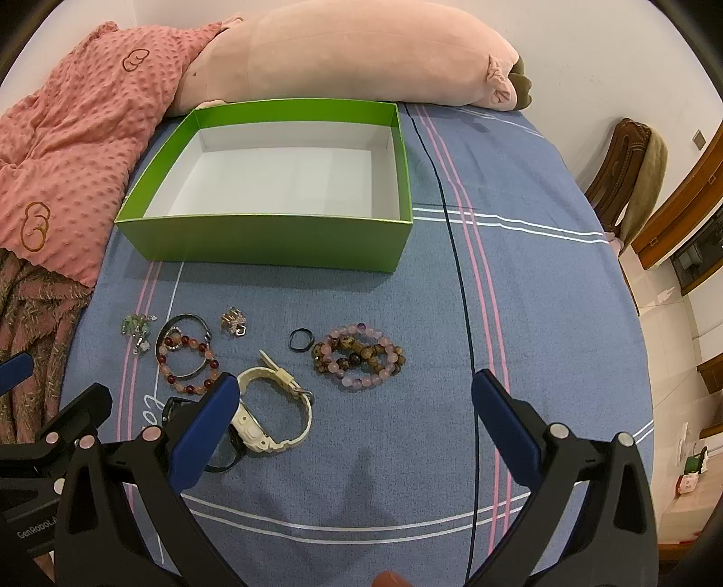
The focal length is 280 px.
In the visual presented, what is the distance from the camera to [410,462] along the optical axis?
0.19 m

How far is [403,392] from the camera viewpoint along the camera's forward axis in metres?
0.21

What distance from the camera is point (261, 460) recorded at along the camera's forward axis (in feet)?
0.59

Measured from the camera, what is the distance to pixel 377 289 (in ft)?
0.83

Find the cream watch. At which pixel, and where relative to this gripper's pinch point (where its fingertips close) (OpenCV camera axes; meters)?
(276,413), offset (-0.065, 0.058, 0.070)

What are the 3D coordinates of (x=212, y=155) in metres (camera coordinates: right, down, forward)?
(-0.207, -0.198, 0.321)

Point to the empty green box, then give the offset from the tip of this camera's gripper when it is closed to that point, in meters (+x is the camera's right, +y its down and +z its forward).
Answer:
[271,237], offset (-0.070, -0.082, 0.085)

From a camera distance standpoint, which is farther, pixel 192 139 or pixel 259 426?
pixel 192 139

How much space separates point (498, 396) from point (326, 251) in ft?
0.59

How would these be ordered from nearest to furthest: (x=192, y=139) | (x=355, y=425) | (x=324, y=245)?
(x=355, y=425), (x=324, y=245), (x=192, y=139)

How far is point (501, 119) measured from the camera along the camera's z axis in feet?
1.46

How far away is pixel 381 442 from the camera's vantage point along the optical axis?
196 mm

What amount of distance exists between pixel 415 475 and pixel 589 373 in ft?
0.76

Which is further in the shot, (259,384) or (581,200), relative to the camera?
(581,200)

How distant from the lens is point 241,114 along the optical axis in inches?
11.19

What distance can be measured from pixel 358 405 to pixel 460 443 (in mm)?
94

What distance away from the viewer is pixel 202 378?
0.20 meters

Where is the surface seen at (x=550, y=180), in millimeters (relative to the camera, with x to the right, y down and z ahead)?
(332, -195, 363)

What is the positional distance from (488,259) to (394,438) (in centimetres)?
20.6
